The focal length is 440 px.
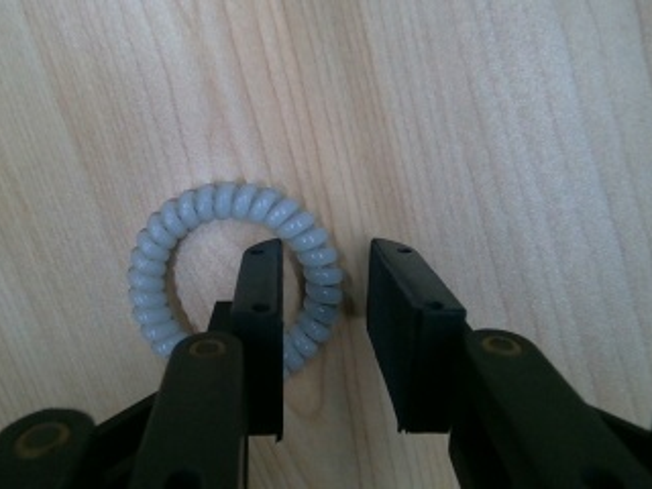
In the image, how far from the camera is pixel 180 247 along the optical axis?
11.0 cm

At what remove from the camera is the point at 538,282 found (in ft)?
0.38

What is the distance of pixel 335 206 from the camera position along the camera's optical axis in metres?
0.11

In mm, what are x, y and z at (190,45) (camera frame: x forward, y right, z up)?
(101, -32, 46)

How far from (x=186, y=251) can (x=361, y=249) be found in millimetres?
44

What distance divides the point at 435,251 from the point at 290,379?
1.99 inches

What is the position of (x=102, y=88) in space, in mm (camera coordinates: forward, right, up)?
(102, -54, 38)

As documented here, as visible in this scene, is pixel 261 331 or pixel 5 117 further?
pixel 5 117

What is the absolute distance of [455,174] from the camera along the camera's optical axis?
0.11 m

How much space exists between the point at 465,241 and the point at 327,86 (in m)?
0.05

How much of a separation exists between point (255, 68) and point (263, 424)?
0.254 ft

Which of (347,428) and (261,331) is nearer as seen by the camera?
(261,331)

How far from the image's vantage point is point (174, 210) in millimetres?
104

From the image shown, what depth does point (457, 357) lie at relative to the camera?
72mm

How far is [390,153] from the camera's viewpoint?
0.11m

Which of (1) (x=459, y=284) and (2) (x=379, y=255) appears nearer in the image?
(2) (x=379, y=255)

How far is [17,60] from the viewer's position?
0.10 metres

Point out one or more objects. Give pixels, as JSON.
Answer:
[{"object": "ring", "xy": [166, 253]}]
